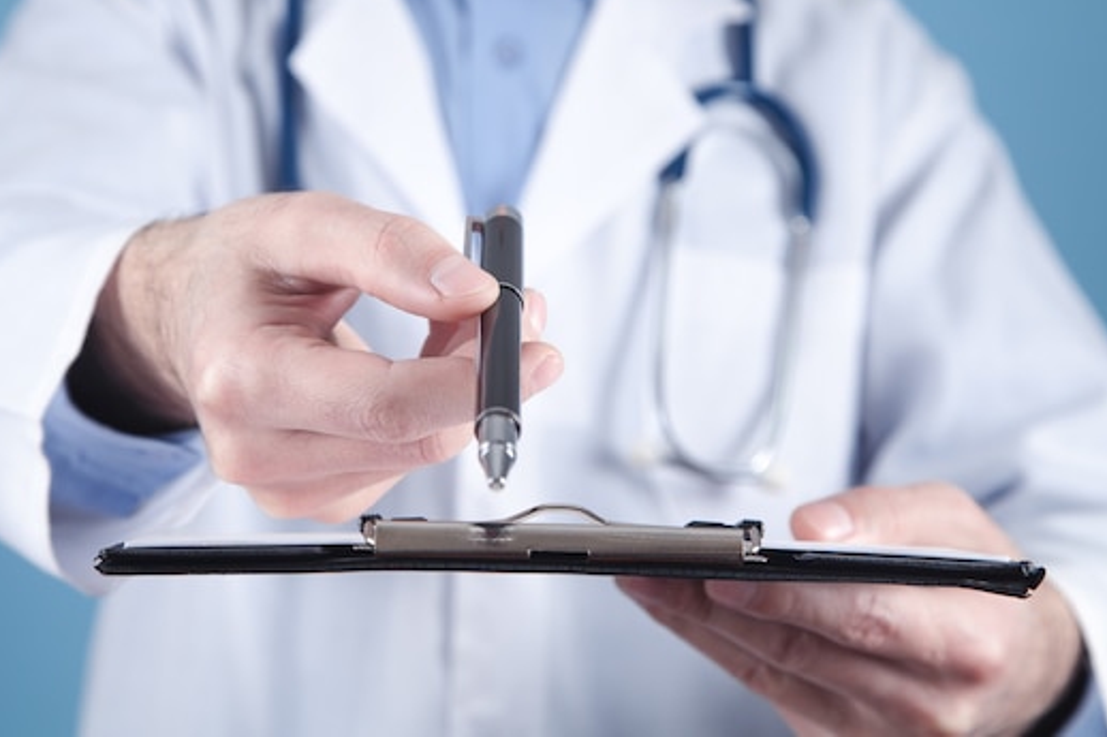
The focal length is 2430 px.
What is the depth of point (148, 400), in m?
0.789
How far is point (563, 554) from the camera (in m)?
0.602
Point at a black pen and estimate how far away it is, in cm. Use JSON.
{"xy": [499, 340], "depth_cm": 61.7}
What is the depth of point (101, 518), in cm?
82.9
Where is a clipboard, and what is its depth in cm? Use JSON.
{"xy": [578, 556], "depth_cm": 60.4}
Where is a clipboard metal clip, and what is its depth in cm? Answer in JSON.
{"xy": [563, 539], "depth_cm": 60.0}
